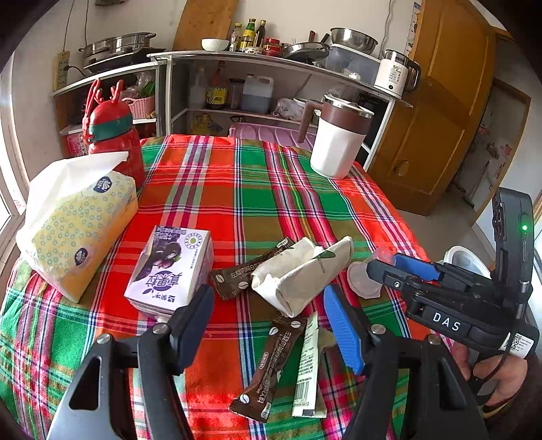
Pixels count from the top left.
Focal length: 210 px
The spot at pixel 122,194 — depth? 17.0 cm
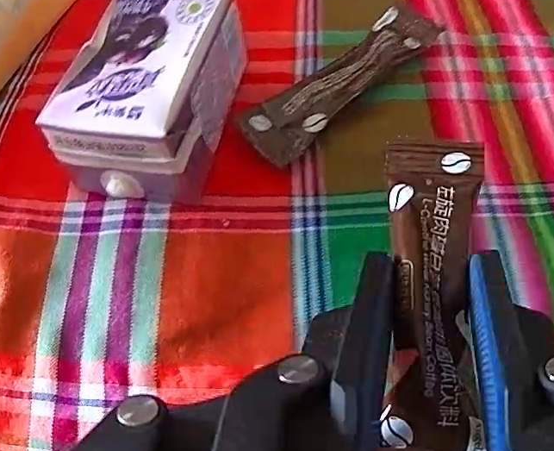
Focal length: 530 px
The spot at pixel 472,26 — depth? 22.1 cm
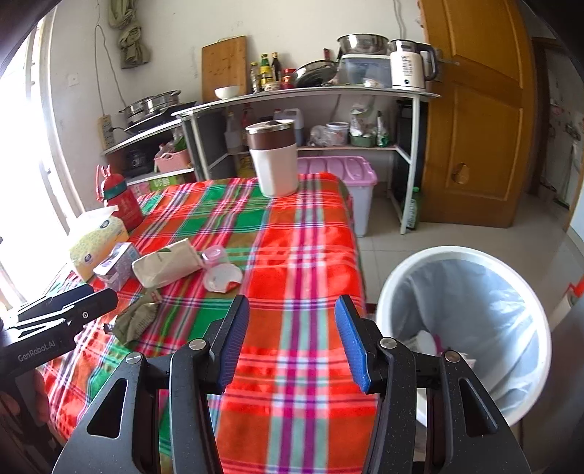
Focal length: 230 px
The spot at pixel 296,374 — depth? 16.5 cm
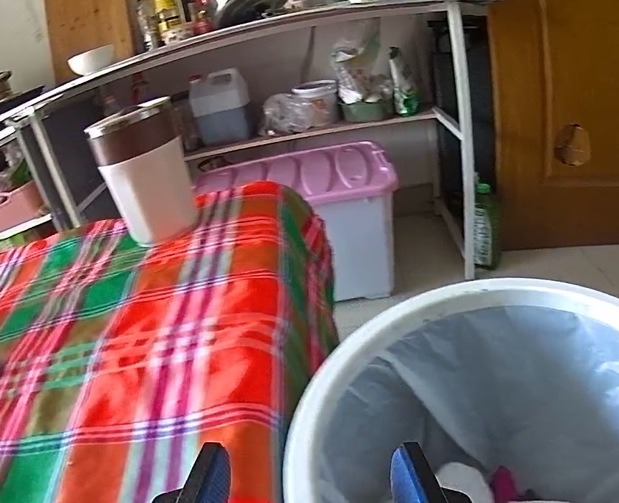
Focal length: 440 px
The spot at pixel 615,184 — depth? 107.0 cm
